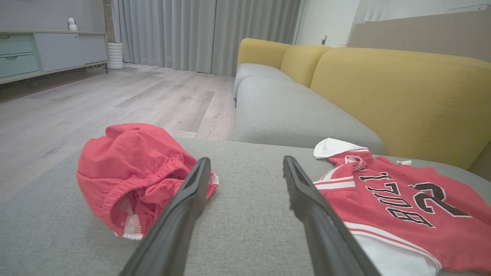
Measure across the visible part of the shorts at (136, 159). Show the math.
Actual span ≈ 13.5 cm
Edges: (96, 216), (160, 127)
Span in the image = √((160 − 96)² + (216 − 127)²) = 110 px
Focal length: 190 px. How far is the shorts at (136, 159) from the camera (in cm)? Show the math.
Distance = focal length × actual span / span in the image = 190 × 13.5 / 110 = 23.3 cm
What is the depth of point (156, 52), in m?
3.385
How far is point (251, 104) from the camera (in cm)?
88.3
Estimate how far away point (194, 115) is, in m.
1.592
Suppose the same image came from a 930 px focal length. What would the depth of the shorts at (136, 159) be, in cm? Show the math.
Distance = focal length × actual span / span in the image = 930 × 13.5 / 110 = 114.1 cm
